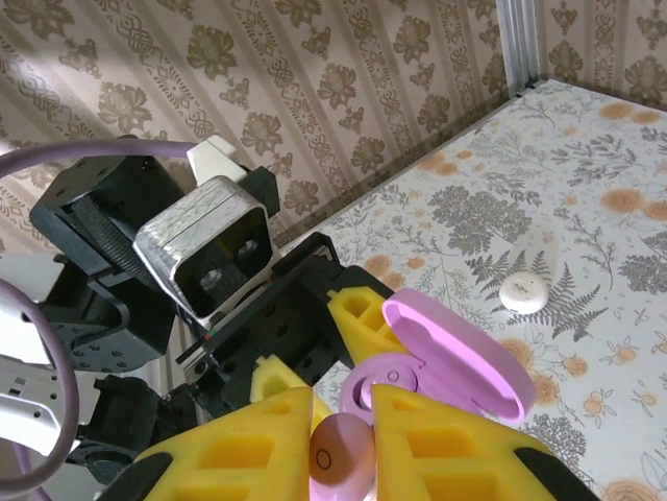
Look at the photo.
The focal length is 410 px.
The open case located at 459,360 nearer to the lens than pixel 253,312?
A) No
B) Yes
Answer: B)
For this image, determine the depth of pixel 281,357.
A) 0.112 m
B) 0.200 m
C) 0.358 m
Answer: B)
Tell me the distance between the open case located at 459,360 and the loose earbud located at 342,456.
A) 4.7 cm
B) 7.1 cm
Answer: B)
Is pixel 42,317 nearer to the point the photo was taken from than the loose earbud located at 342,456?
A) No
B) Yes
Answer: A)
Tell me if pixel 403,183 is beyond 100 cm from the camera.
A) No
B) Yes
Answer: A)
